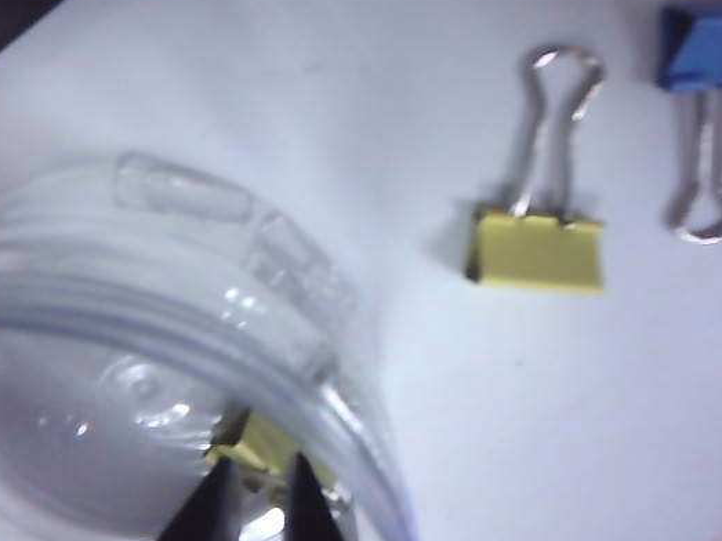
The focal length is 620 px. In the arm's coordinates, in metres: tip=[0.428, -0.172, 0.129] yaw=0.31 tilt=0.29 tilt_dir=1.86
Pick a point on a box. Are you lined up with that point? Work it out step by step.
Box: pixel (152, 307)
Where the gripper would land: (284, 357)
Gap right in the picture ≈ -0.028 m
Gap up in the picture ≈ 0.012 m
Picture right, in the arm's axes = (cos(yaw), sin(yaw)) = (cos(0.31), sin(0.31)) = (0.952, 0.305)
Picture up, in the arm's axes = (-sin(yaw), cos(yaw)) = (-0.305, 0.952)
Move = gap right * picture right + gap up * picture up = -0.028 * (0.952, 0.305) + 0.012 * (-0.305, 0.952) = (-0.030, 0.003) m
Goal = tip + move = (0.428, -0.172) + (-0.030, 0.003) = (0.398, -0.169) m
Distance to move = sqrt((-0.030)^2 + 0.003^2) = 0.030 m
Lined up (within 0.02 m)? 0.030 >= 0.02, so no
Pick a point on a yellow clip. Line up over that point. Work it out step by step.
Yellow clip: pixel (250, 445)
Where the gripper would land: (284, 357)
Gap right in the picture ≈ -0.007 m
Gap up in the picture ≈ -0.020 m
Picture right, in the arm's axes = (cos(yaw), sin(yaw)) = (cos(0.31), sin(0.31)) = (0.952, 0.305)
Picture up, in the arm's axes = (-sin(yaw), cos(yaw)) = (-0.305, 0.952)
Move = gap right * picture right + gap up * picture up = -0.007 * (0.952, 0.305) + (-0.020) * (-0.305, 0.952) = (-0.001, -0.021) m
Goal = tip + move = (0.428, -0.172) + (-0.001, -0.021) = (0.427, -0.193) m
Distance to move = sqrt((-0.001)^2 + (-0.021)^2) = 0.021 m
Lined up already (within 0.02 m)? 0.021 >= 0.02, so no
